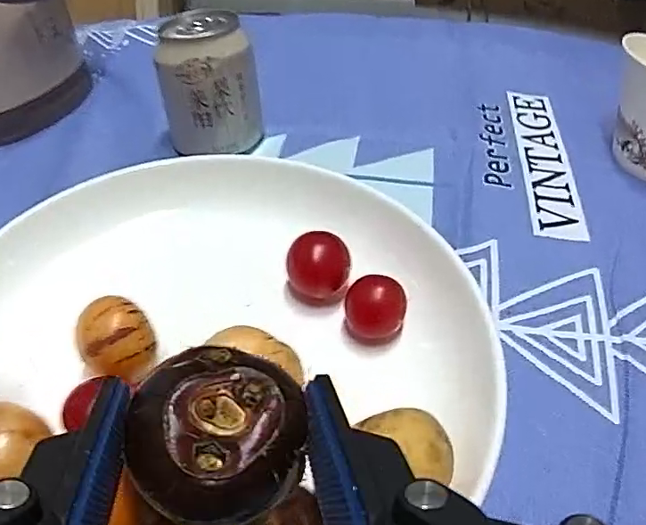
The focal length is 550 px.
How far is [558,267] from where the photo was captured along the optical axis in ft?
0.92

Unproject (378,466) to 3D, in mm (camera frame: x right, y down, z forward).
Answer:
(10, 34, 88)

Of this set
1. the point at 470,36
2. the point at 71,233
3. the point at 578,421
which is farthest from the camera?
the point at 470,36

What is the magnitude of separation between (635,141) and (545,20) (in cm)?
95.8

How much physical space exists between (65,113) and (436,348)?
1.214ft

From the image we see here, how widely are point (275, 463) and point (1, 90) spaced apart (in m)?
0.41

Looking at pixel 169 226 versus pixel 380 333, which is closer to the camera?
pixel 380 333

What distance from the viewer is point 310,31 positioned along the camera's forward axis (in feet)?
1.66

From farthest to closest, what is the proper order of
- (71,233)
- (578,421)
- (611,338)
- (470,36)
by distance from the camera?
(470,36) → (71,233) → (611,338) → (578,421)

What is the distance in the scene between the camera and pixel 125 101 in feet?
1.39

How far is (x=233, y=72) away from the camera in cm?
31.9

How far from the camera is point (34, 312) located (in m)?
0.25

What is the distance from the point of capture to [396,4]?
1204 millimetres

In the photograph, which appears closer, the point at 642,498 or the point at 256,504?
the point at 256,504

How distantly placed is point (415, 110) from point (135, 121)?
216 mm

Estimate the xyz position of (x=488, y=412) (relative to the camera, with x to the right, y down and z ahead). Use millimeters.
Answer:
(61, 53, 186)

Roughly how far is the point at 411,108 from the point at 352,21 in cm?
18.1

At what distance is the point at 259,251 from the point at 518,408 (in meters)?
0.15

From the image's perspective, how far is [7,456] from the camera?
0.16 m

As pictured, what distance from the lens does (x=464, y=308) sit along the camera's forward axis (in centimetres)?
22.3

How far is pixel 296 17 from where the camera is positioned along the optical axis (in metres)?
0.53

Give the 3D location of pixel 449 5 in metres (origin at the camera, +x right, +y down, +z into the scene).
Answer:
(0.319, -0.591, 1.166)

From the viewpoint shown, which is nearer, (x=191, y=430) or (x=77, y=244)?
(x=191, y=430)
